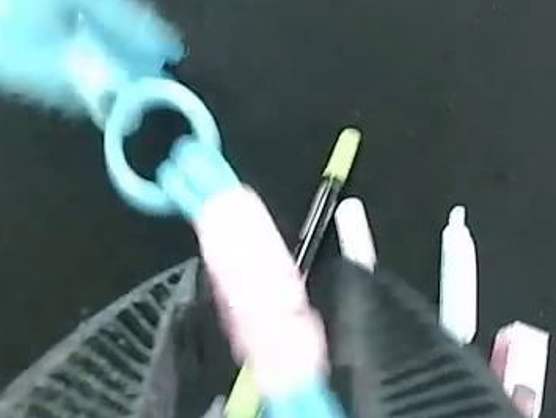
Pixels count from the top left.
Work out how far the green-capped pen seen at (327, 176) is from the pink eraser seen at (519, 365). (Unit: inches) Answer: 4.2 inches
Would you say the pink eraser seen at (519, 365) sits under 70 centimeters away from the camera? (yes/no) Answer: Yes
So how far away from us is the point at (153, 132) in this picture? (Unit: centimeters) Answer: 30.8 centimeters
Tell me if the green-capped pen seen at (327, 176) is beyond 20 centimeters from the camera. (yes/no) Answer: Yes
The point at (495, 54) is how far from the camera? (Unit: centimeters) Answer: 36.3 centimeters
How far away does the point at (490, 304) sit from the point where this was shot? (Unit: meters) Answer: 0.314 meters
